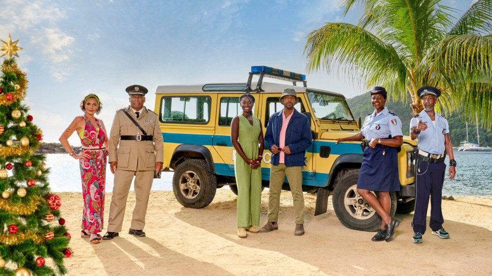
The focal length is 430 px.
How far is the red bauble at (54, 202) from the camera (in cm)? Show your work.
Opposite edges: (54, 194), (54, 210)
Real span ≈ 14.7 cm
Apparent span = 210 - 194 = 16 px
Distance = focal length * real span / apparent span = 430 * 14.7 / 16 = 395.1 cm
